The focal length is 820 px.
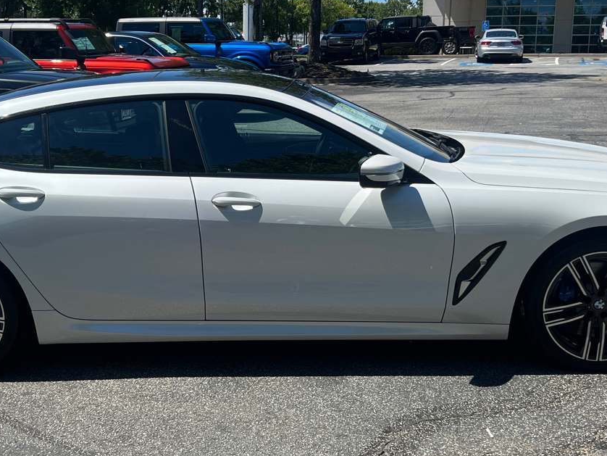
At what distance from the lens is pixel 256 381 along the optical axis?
4.22m

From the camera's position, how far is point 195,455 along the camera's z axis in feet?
11.5

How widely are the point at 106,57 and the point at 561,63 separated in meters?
25.7

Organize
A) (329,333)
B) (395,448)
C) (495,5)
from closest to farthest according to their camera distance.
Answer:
1. (395,448)
2. (329,333)
3. (495,5)

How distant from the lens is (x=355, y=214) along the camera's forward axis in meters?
4.01

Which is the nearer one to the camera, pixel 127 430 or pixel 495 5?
pixel 127 430

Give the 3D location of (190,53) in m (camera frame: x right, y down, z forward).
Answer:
(-2.81, -4.31, 20.20)

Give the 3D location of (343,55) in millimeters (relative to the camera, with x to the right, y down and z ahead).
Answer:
(1755, -7612, 36442)

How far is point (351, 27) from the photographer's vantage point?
37251 millimetres

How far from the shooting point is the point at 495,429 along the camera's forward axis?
3703 mm

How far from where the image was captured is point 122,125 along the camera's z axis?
417cm

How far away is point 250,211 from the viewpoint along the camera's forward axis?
4.00 metres

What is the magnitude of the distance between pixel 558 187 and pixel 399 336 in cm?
108

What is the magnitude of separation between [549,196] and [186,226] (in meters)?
1.78

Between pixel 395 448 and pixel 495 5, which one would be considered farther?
pixel 495 5

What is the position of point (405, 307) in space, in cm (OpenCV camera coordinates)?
(50, 39, 412)

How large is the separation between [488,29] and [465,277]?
40.5 meters

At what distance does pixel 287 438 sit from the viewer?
3.64 meters

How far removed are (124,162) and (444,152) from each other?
5.70ft

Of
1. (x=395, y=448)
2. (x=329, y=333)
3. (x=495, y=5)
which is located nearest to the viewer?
(x=395, y=448)

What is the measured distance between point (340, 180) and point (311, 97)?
1.96 ft

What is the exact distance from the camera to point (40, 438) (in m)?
3.66
